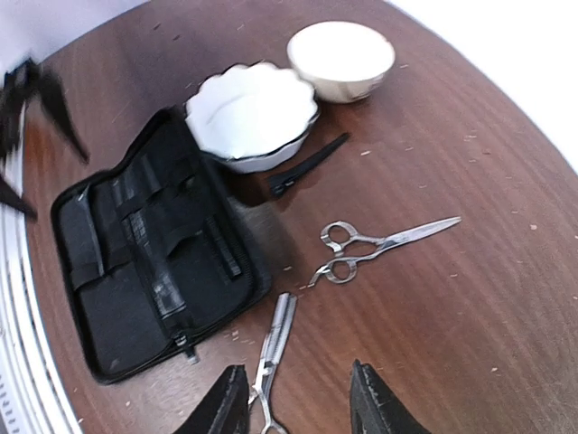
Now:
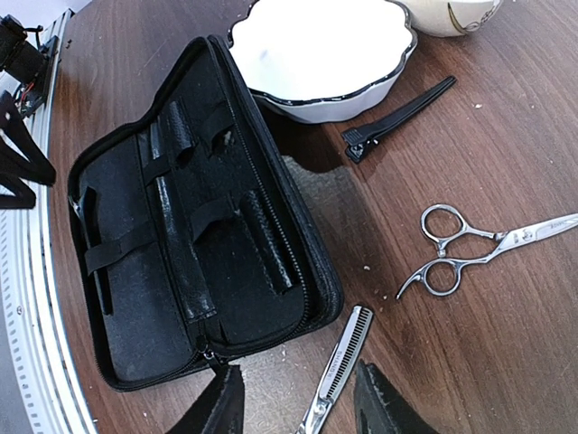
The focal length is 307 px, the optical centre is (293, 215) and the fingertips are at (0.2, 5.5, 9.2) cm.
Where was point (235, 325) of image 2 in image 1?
[199, 313]
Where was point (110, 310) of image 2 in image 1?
[94, 318]
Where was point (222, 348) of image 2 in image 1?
[191, 331]
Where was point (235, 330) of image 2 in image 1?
[200, 316]
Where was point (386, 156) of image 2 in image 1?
[298, 193]
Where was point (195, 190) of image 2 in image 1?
[165, 220]
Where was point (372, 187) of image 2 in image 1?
[288, 215]
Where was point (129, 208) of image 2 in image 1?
[108, 236]
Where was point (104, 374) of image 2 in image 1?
[91, 372]
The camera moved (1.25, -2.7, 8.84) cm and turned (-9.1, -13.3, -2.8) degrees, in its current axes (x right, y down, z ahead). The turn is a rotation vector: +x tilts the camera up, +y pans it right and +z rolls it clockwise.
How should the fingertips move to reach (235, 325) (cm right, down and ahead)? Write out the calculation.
Match in image 1: (199, 313)
Lens distortion: small
Without the rotation = (199, 313) rotated by (9.1, 13.3, 2.8) degrees = (272, 256)
Parallax in y = 256 - 325 = -69 px
Pixels from centre = 256 - 215 = 41 px
Depth = (focal length * move down - pixels from centre * move ahead) / parallax = (307 * (-2.7) - 41 * 8.84) / (-69) = (-828.9 - 362.44) / (-69) = -1191.34 / (-69) = 17.3 cm
Right of the camera ≈ -3.5 cm
Down from the camera ≈ 6.6 cm
From the fingertips = (right, down, depth) - fingertips = (-3.5, 6.6, 17.3) - (0.2, 5.5, 9.2) = (-3.7, 1.1, 8.1) cm
Is that point where the fingertips would close? no
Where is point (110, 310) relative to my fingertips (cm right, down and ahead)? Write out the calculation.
Match in image 1: (94, 318)
Lens distortion: too large to triangulate
Depth ≈ 20.5 cm
Right of the camera ≈ -14.5 cm
Down from the camera ≈ 7.5 cm
From the fingertips = (right, down, depth) - fingertips = (-14.5, 7.5, 20.5) - (0.2, 5.5, 9.2) = (-14.7, 2.0, 11.3) cm
Is that point where the fingertips would close? no
